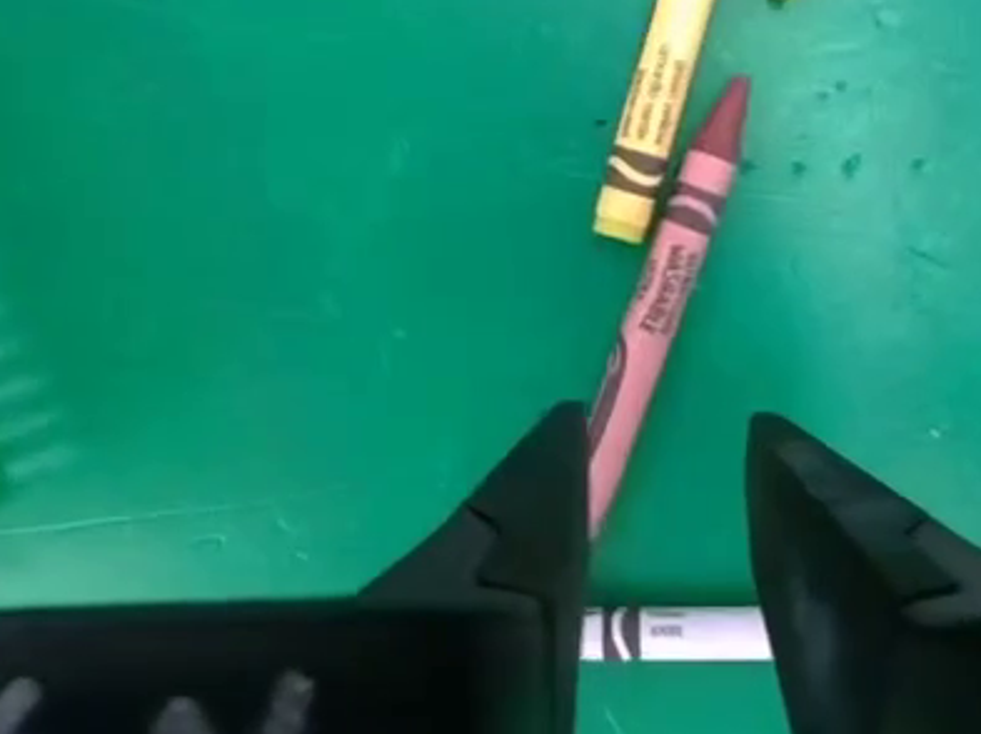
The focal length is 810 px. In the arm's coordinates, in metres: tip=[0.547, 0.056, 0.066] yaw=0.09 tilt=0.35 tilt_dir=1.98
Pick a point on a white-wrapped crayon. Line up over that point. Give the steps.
White-wrapped crayon: pixel (672, 637)
Where the gripper would land: (679, 412)
Offset right in the image ≈ 0.000 m
Offset up in the image ≈ -0.038 m
Image right, in the arm's axes = (cos(yaw), sin(yaw)) = (cos(0.09), sin(0.09)) = (0.996, 0.090)
Image up, in the arm's axes = (-sin(yaw), cos(yaw)) = (-0.090, 0.996)
Move = offset right * image right + offset up * image up = 0.000 * (0.996, 0.090) + (-0.038) * (-0.090, 0.996) = (0.003, -0.038) m
New position = tip + move = (0.547, 0.056) + (0.003, -0.038) = (0.550, 0.018) m
Length of the move = sqrt(0.003^2 + (-0.038)^2) = 0.038 m
Lined up before moving (within 0.02 m)? 0.038 >= 0.02, so no
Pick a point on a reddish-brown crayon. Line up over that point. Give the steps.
Reddish-brown crayon: pixel (667, 270)
Where the gripper would land: (679, 412)
Offset right in the image ≈ -0.002 m
Offset up in the image ≈ 0.023 m
Image right, in the arm's axes = (cos(yaw), sin(yaw)) = (cos(0.09), sin(0.09)) = (0.996, 0.090)
Image up, in the arm's axes = (-sin(yaw), cos(yaw)) = (-0.090, 0.996)
Move = offset right * image right + offset up * image up = -0.002 * (0.996, 0.090) + 0.023 * (-0.090, 0.996) = (-0.004, 0.023) m
New position = tip + move = (0.547, 0.056) + (-0.004, 0.023) = (0.543, 0.079) m
Length of the move = sqrt((-0.004)^2 + 0.023^2) = 0.023 m
Lined up before moving (within 0.02 m)? 0.023 >= 0.02, so no
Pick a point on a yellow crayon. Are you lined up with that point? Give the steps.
Yellow crayon: pixel (672, 56)
Where the gripper would land: (679, 412)
Offset right in the image ≈ -0.001 m
Offset up in the image ≈ 0.056 m
Image right, in the arm's axes = (cos(yaw), sin(yaw)) = (cos(0.09), sin(0.09)) = (0.996, 0.090)
Image up, in the arm's axes = (-sin(yaw), cos(yaw)) = (-0.090, 0.996)
Move = offset right * image right + offset up * image up = -0.001 * (0.996, 0.090) + 0.056 * (-0.090, 0.996) = (-0.006, 0.056) m
New position = tip + move = (0.547, 0.056) + (-0.006, 0.056) = (0.541, 0.112) m
Length of the move = sqrt((-0.006)^2 + 0.056^2) = 0.056 m
Lined up (within 0.02 m)? 0.056 >= 0.02, so no
